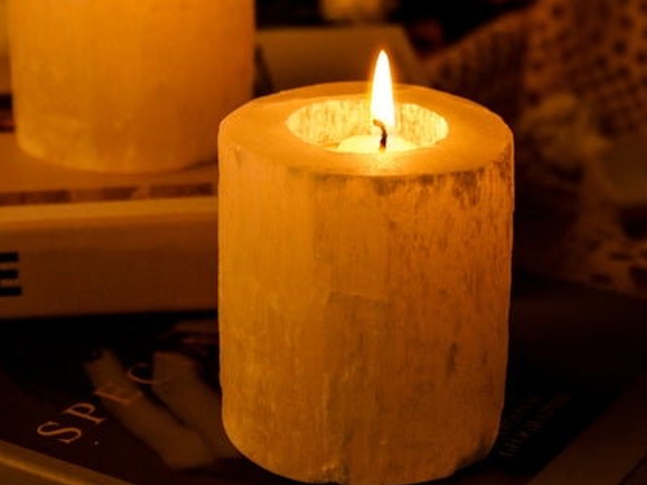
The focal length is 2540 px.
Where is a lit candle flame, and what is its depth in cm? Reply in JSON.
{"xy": [383, 97], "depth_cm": 62.9}
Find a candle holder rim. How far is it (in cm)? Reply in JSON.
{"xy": [400, 165], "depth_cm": 60.3}
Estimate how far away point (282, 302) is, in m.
0.611
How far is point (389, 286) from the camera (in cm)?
60.4
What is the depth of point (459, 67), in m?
0.896
